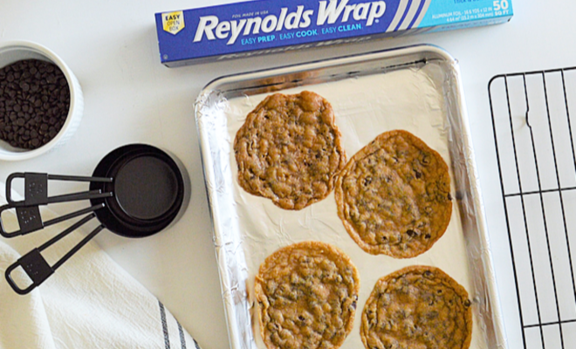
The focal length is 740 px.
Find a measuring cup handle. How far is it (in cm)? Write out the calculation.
Position in the image: (41, 263)
Opposite edges: (10, 285), (95, 215)
Size in pixels = √((95 - 10)² + (285 - 215)²) = 110 px
True size ≈ 9.4 cm
Depth = focal length · true size / size in pixels = 740 · 9.4 / 110 = 63.2 cm
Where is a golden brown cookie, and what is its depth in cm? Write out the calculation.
Position in the image: (394, 195)
Opposite edges: (394, 256), (396, 130)
Size in pixels = √((396 - 394)² + (256 - 130)²) = 126 px
True size ≈ 11.6 cm
Depth = focal length · true size / size in pixels = 740 · 11.6 / 126 = 68.1 cm
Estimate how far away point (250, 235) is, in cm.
67.9
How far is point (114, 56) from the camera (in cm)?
70.8
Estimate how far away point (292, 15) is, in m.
0.674
